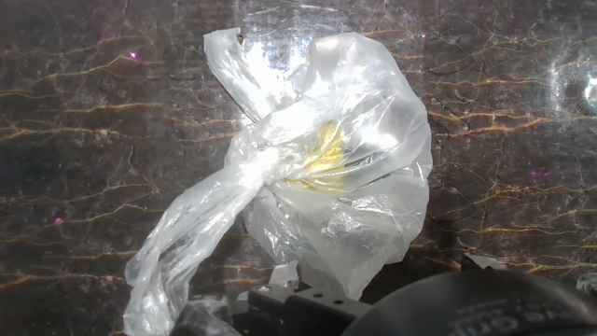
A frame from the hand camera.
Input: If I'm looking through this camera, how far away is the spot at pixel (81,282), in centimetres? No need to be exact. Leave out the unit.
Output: 43
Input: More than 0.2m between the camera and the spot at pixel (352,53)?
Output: yes
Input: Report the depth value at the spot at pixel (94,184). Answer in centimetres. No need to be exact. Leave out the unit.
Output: 43
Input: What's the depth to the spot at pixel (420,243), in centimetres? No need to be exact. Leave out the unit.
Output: 43
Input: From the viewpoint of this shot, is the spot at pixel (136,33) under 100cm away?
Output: yes
